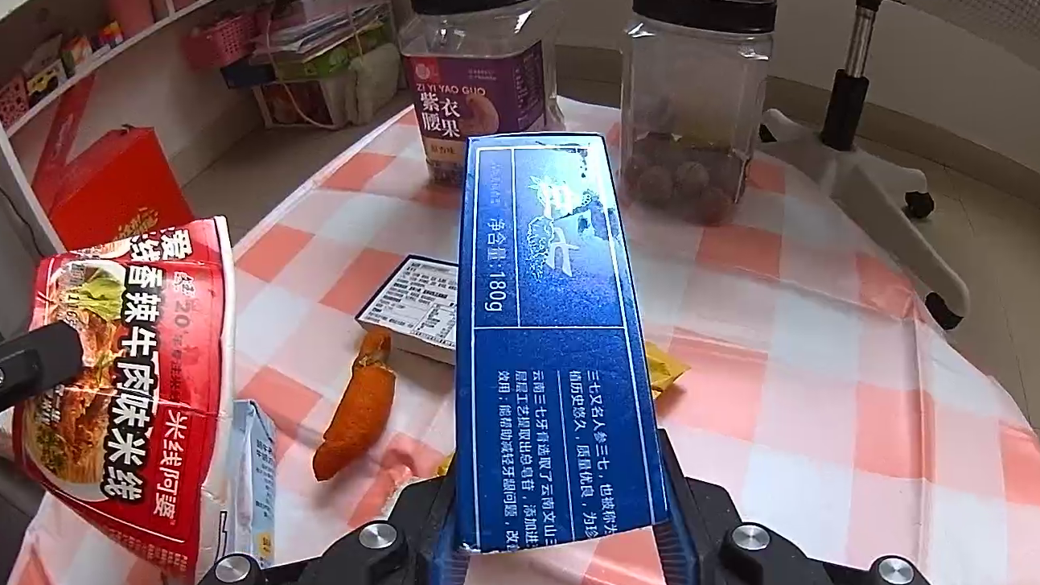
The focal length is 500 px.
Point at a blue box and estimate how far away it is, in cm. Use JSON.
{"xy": [552, 327], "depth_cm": 10.4}
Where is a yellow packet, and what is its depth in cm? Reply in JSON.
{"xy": [665, 371], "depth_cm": 24.0}
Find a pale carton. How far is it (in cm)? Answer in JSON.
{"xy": [255, 481], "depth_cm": 19.4}
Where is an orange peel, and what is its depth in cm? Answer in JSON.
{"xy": [355, 411], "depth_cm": 22.1}
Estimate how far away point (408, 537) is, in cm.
7.8
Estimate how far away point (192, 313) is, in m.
0.143
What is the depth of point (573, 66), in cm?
116.6
